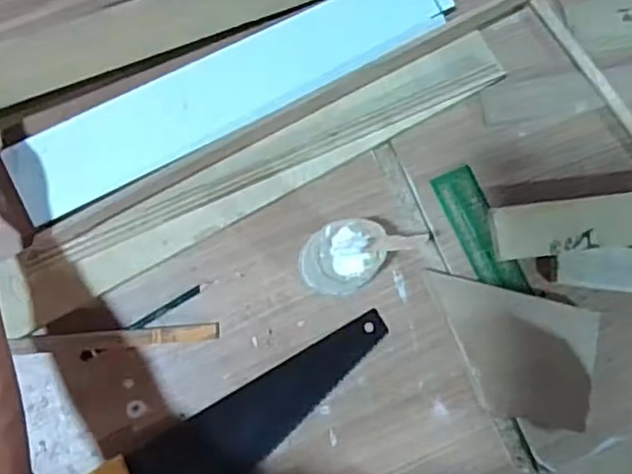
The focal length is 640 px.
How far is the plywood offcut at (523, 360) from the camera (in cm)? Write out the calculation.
Edges: (426, 280), (600, 324)
Physical size ≈ 17.1 cm
Size in the image = sqrt((600 - 426)^2 + (324 - 280)^2) = 179 px
Depth = focal length * physical size / size in the image = 640 * 17.1 / 179 = 61.1 cm
